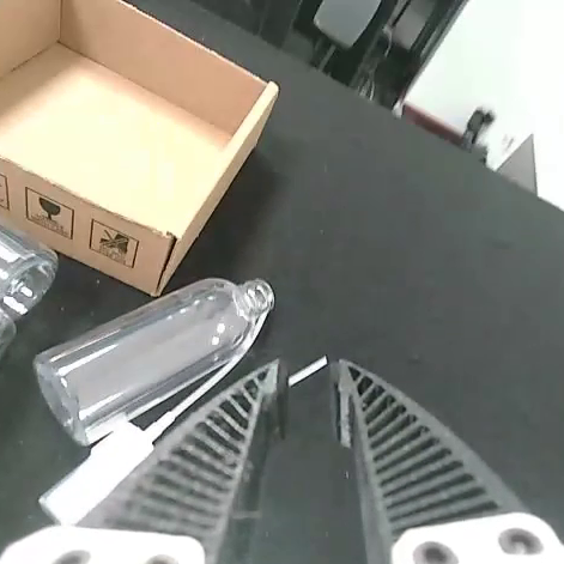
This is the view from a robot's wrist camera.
How wide should I open the fingers to get around the slanted bottle? A rough figure will do.
Answer:
roughly 0.04 m
Give me the range from the camera to the slanted bottle. A rough figure will do.
Answer:
roughly 0.24 m
How much length does the slanted bottle have? A rough figure will do.
Answer:
roughly 0.12 m
